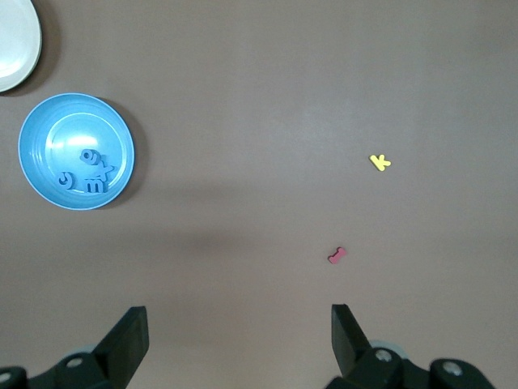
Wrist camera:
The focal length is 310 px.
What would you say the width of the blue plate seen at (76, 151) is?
19.6 centimeters or so.
